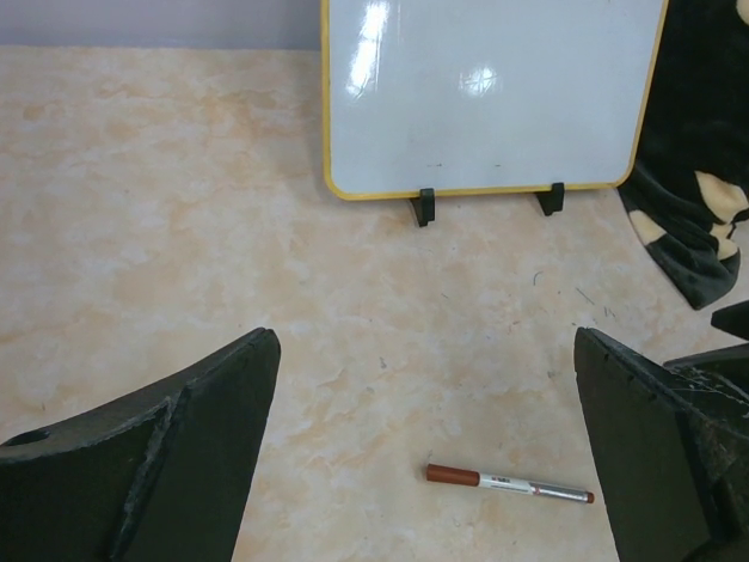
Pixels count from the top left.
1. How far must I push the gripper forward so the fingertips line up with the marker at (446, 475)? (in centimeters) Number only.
5.3
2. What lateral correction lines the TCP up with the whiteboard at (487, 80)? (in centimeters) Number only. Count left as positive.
-5.9
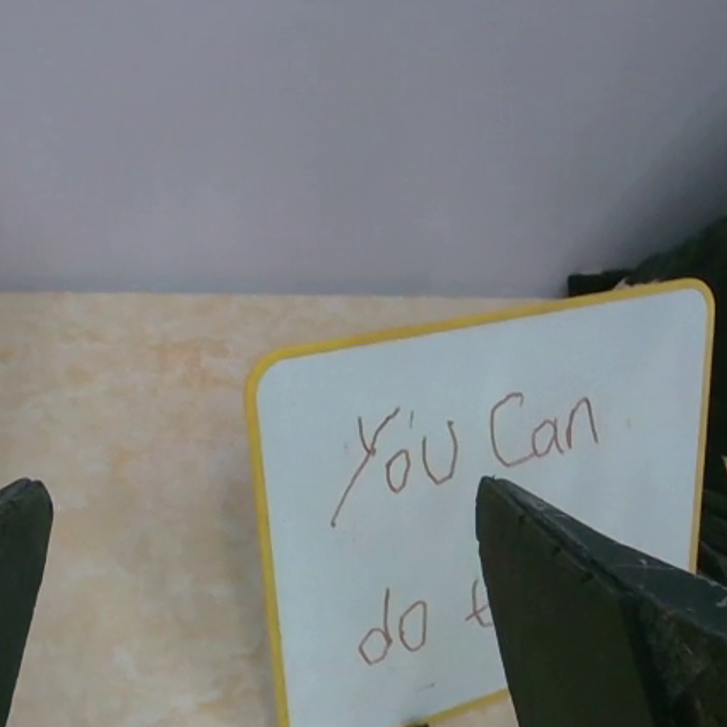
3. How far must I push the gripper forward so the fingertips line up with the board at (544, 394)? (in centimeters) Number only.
23.4
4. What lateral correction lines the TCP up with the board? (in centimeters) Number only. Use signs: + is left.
-18.5
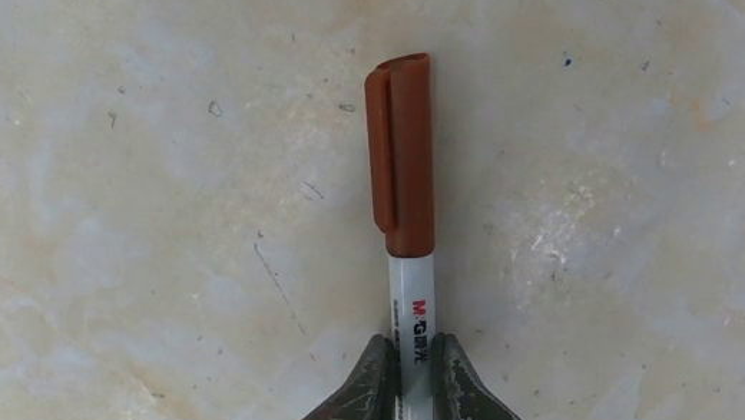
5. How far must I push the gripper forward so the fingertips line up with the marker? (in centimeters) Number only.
2.7
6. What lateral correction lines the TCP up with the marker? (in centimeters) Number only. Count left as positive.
0.3
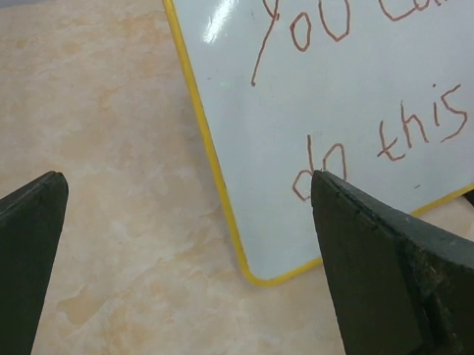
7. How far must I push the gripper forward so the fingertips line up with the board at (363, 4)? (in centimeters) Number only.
19.5
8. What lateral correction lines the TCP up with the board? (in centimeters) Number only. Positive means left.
-13.2
